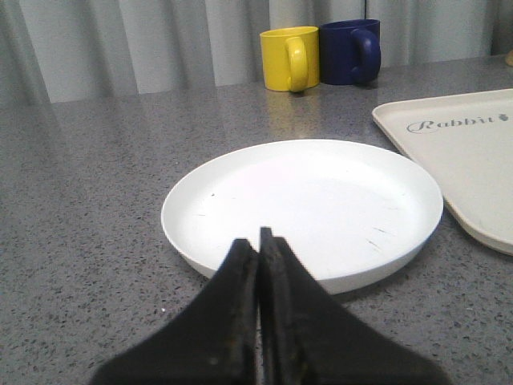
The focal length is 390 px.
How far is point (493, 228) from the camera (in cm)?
23.8
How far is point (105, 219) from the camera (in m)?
0.307
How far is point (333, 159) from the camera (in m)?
0.340
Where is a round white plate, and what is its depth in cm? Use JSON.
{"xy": [304, 204], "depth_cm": 28.9}
